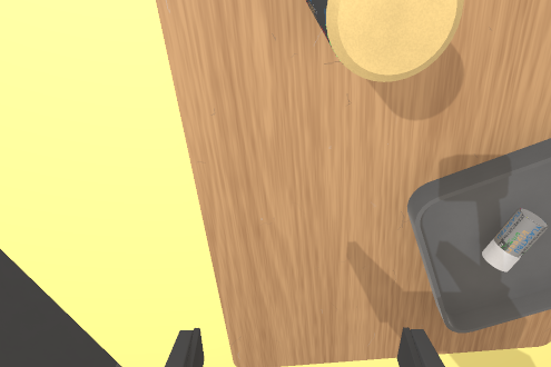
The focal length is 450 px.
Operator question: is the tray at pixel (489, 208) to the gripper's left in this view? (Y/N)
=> N.
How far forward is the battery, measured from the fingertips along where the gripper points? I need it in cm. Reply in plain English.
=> In the pointing direction, the distance still to close between the jaws and the battery is 20.1 cm.
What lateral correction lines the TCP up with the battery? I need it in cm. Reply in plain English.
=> Compared with the fingertips, the battery sits off to the side by 18.8 cm right.
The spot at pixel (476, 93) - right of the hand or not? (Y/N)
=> Y.
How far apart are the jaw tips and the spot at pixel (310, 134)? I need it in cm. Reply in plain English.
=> Measured from the fingertips, the spot at pixel (310, 134) is 22.2 cm away.
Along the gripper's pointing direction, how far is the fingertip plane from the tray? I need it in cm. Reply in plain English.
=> The tray lies ahead of the gripper tips, along the gripper axis, by 22.3 cm.
